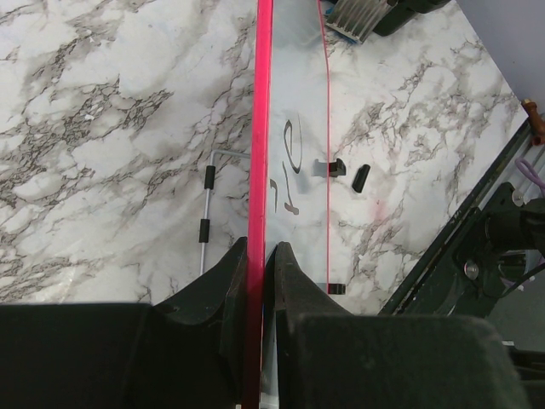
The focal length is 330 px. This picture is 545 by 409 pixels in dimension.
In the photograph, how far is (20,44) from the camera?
0.324 m

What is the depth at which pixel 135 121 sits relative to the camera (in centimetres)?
35.6

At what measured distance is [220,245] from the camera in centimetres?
37.1

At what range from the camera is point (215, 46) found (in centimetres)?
40.5

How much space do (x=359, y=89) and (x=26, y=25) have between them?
402mm

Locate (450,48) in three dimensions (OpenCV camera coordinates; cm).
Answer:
(31.0, -28.2, 58.1)

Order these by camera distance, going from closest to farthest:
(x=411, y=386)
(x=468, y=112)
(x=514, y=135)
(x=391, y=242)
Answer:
(x=411, y=386) < (x=391, y=242) < (x=468, y=112) < (x=514, y=135)

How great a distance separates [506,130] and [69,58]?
695 millimetres

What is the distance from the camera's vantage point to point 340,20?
463 mm

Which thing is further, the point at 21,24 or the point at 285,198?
the point at 21,24

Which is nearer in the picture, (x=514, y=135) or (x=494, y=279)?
(x=494, y=279)

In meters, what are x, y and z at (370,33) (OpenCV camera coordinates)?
(0.137, -0.252, 0.477)

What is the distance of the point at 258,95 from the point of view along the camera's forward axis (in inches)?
5.01

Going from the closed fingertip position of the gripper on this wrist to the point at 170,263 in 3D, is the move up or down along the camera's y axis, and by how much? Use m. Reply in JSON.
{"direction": "down", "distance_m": 0.039}

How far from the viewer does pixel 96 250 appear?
0.325 metres

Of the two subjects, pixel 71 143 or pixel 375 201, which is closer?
pixel 71 143

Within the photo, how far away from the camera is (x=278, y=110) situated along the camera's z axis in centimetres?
14.8

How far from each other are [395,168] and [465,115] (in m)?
0.199

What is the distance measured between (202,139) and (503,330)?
544 millimetres

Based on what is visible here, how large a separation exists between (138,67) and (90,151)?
0.354 feet

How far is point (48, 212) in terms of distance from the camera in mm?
314

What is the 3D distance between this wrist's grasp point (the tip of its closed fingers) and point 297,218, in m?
0.056

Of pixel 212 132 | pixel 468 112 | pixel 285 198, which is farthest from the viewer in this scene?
pixel 468 112

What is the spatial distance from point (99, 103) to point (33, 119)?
6.1 cm

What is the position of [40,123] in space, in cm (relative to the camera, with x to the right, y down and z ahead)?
(-22.8, -8.3, 32.1)

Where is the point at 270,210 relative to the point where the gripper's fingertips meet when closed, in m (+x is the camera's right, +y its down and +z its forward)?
(0.005, -0.018, -0.020)

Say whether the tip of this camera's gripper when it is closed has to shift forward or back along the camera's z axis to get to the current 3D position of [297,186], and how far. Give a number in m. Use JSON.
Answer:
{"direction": "forward", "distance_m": 0.052}
